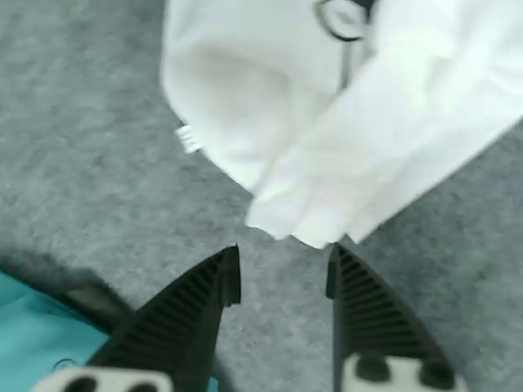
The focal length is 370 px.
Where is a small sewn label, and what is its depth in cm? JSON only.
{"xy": [191, 146], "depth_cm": 20.2}
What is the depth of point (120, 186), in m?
0.21
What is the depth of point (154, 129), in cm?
20.1
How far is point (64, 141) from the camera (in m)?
0.21
